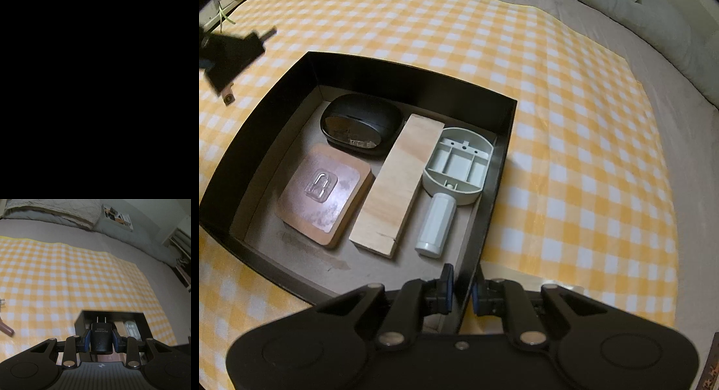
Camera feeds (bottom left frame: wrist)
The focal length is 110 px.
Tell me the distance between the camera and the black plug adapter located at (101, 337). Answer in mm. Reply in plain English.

131mm.

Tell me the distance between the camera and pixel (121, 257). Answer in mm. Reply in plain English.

683mm.

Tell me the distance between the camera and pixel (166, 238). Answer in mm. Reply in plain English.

1294mm.

